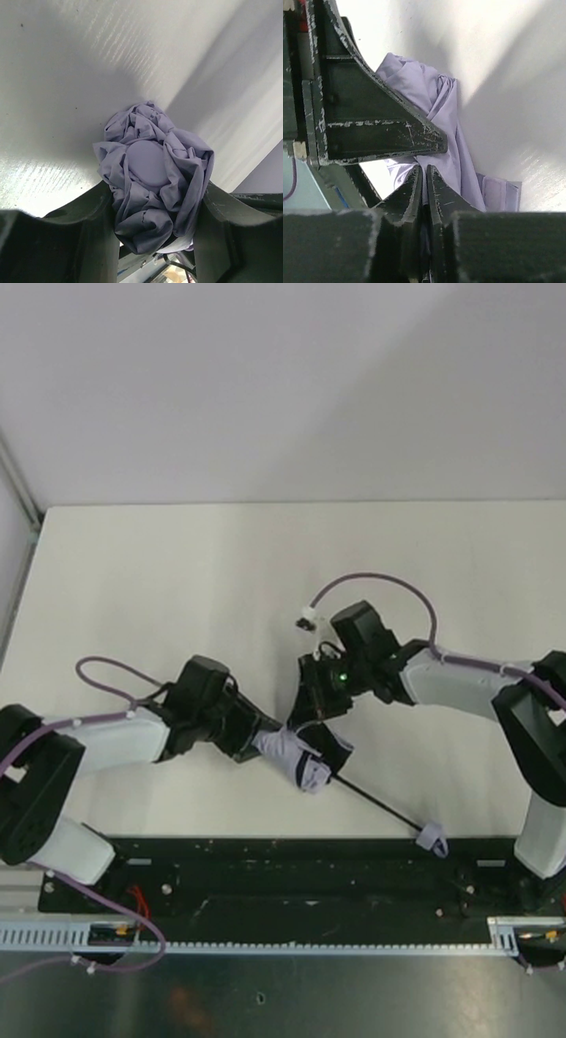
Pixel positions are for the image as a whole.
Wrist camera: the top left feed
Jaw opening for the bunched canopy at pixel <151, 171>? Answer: My estimate is 50 mm.
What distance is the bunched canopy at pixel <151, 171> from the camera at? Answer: Its depth is about 102 mm.
